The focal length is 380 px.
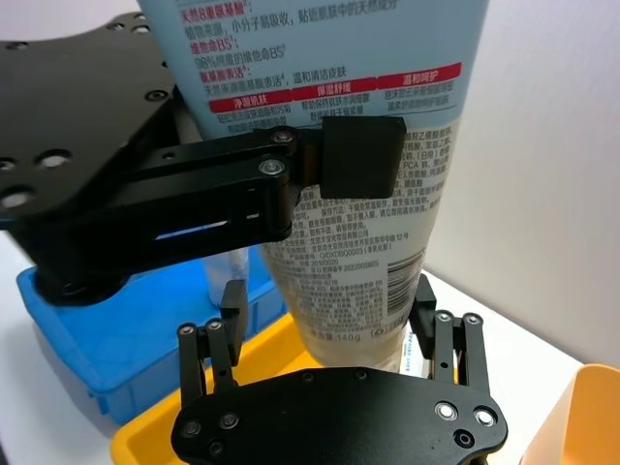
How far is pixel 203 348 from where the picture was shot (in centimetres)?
13.3

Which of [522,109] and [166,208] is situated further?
[522,109]

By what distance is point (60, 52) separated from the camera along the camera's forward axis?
11.2cm

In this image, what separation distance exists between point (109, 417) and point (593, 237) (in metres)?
0.504

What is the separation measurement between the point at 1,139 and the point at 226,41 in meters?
0.053

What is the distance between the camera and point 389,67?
0.228ft

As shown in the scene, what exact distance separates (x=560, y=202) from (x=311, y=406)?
0.421 meters

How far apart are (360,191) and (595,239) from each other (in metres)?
0.424

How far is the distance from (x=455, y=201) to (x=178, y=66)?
470 millimetres

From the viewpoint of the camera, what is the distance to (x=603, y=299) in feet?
1.366

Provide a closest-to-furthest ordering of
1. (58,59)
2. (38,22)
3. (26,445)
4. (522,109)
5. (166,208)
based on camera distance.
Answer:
(166,208)
(58,59)
(26,445)
(522,109)
(38,22)

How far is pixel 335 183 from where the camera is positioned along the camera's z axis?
87 mm

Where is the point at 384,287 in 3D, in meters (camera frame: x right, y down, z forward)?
(0.022, 0.017, 0.117)

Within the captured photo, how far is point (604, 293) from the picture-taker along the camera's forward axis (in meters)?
0.413

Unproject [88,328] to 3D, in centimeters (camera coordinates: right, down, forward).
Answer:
(-23.7, 10.3, 40.1)

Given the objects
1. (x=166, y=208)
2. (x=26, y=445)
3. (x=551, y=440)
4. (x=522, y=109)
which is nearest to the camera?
(x=166, y=208)

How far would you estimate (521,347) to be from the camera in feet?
1.510

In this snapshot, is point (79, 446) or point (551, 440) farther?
point (79, 446)

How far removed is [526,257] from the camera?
456mm

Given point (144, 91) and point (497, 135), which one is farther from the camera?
point (497, 135)

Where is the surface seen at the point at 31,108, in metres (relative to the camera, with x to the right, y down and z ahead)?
(-0.067, -0.030, 0.090)

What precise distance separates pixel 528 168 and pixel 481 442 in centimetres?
40.7

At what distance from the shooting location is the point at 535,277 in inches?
18.02
